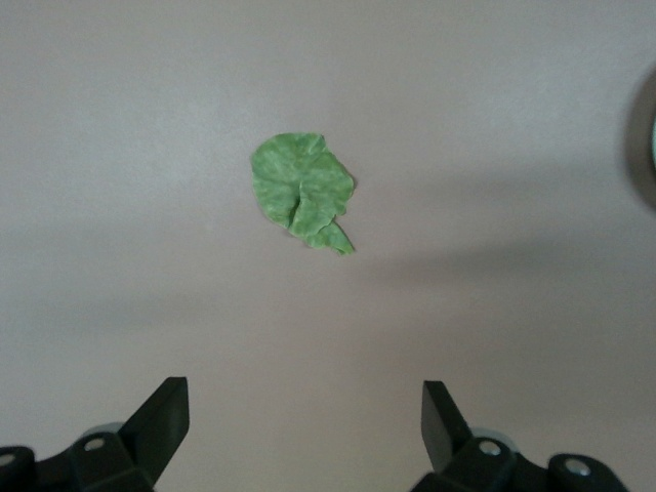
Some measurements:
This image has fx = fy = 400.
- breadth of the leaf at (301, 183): 105 mm
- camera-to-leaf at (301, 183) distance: 417 mm
